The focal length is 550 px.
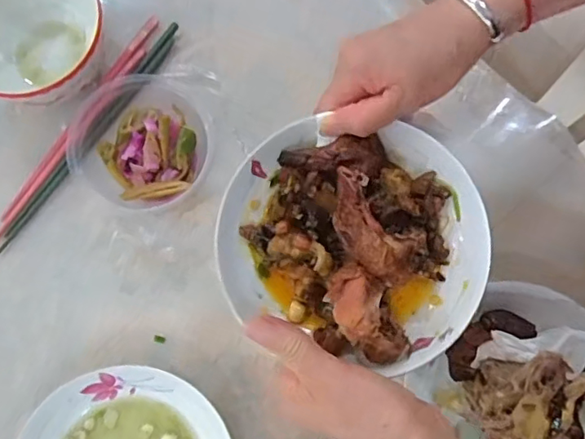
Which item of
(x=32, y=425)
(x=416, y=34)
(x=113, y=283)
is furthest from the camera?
(x=113, y=283)

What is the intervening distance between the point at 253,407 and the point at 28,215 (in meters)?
0.251

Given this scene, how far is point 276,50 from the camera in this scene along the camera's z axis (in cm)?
50.6

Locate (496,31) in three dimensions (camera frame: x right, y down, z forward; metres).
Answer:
(0.121, -0.112, 0.324)

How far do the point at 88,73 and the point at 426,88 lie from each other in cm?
27.4

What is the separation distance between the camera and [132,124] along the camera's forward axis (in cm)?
46.9

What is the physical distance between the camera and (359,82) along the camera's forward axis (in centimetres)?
33.6

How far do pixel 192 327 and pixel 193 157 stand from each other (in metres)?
0.144

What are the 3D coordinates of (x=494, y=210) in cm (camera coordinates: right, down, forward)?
(17.5, -0.8, 47.2)

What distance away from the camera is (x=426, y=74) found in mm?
327

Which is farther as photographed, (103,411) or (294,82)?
(294,82)

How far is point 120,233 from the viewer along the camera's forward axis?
1.538ft

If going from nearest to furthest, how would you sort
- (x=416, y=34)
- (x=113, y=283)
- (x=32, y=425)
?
(x=416, y=34), (x=32, y=425), (x=113, y=283)

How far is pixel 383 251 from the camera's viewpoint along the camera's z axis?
31.8 centimetres

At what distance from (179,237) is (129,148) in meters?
0.087

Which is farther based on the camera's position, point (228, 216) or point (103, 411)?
point (103, 411)

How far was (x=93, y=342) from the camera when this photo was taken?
45.8 cm

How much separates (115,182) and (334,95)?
216mm

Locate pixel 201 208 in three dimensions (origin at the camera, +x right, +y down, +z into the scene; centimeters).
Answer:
(-7.9, -0.9, 46.9)

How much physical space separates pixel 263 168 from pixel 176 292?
0.524 feet

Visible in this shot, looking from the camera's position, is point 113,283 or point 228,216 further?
point 113,283

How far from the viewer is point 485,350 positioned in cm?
41.5

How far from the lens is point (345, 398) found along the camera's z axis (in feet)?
0.967
